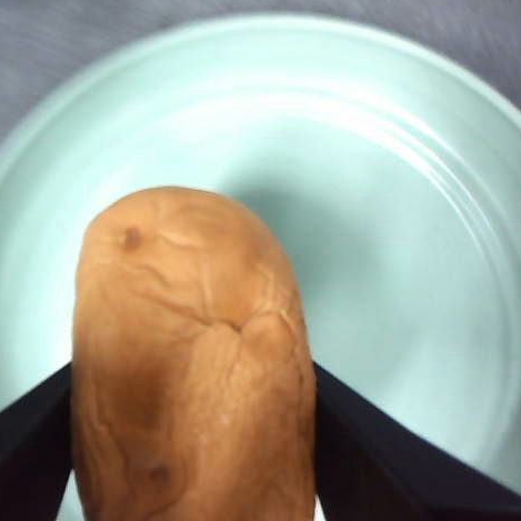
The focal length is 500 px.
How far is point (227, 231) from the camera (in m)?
0.106
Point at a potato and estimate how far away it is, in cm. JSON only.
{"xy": [193, 392], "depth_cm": 9.1}
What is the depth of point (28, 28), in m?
0.206
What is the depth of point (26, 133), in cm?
16.9
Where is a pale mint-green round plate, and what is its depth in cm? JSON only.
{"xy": [386, 164], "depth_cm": 16.5}
